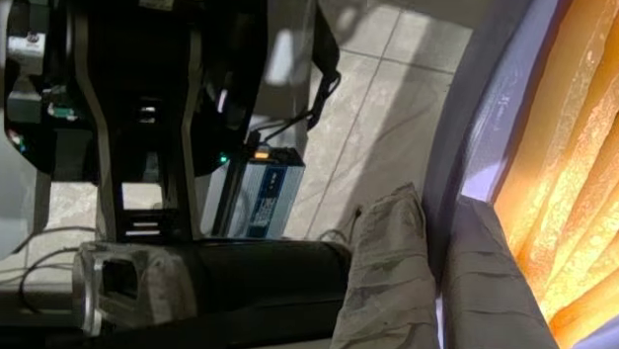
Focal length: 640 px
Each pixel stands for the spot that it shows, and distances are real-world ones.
straight-line distance the spot at (436,3) to the spot at (585,34) = 6 inches
the spot at (558,207) distance from lens = 6 inches
the spot at (436,3) range from camera = 10 inches
distance from the spot at (558,207) to the spot at (535,122) = 1 inch
